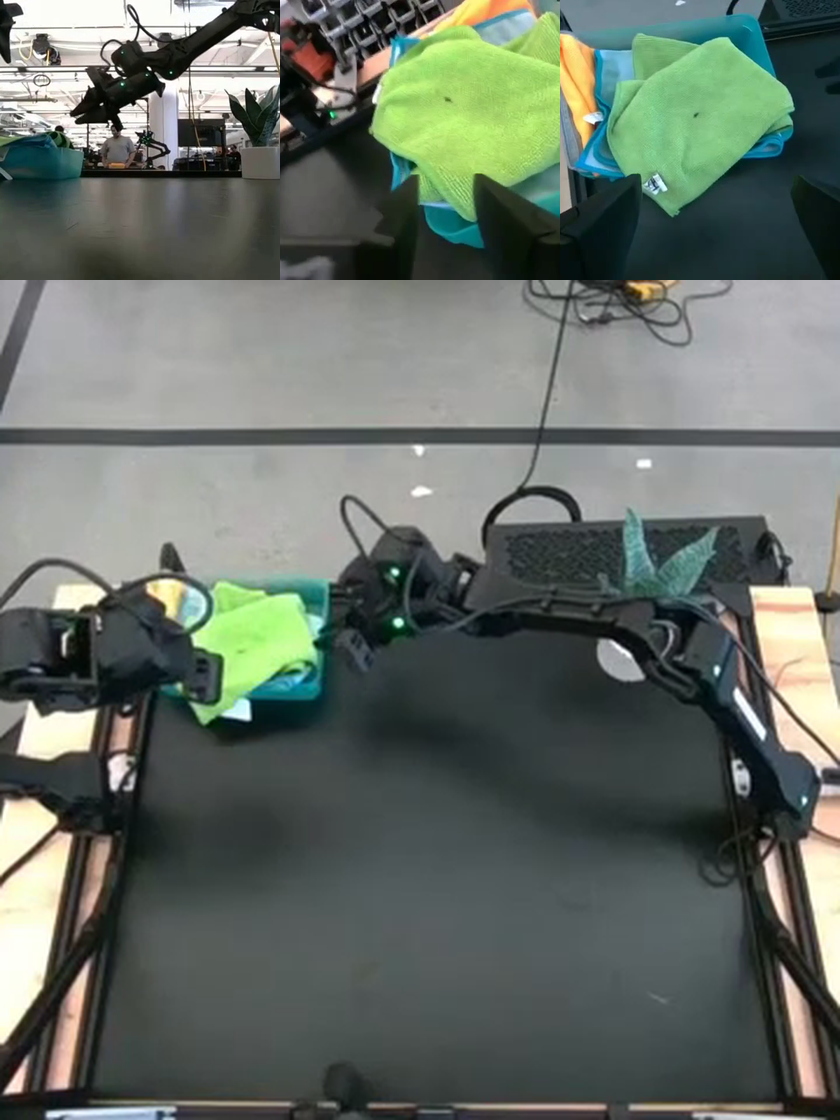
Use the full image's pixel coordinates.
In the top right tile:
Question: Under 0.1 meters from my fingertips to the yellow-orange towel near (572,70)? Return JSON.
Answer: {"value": false}

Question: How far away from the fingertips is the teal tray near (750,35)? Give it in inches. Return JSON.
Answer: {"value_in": 11.8}

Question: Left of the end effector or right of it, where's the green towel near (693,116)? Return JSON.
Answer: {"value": "left"}

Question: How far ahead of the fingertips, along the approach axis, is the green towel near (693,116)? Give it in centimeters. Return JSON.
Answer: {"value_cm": 18.0}

